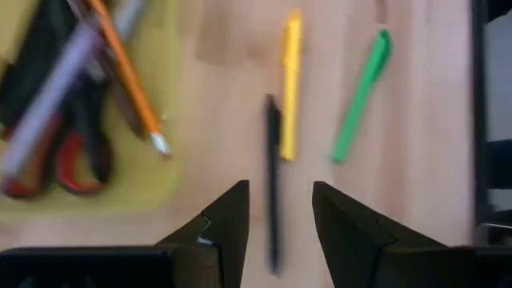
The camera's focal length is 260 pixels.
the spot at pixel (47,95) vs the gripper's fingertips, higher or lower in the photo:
higher
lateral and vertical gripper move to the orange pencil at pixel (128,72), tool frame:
left by 11.0 cm / up by 4.2 cm
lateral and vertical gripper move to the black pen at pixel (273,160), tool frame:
right by 0.2 cm / down by 2.8 cm
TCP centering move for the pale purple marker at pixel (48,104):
left by 15.3 cm / up by 2.3 cm
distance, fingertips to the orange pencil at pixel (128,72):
15.9 cm
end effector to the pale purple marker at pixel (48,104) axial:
7.6 cm
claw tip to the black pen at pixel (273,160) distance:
10.6 cm
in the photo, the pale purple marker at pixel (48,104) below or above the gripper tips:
above
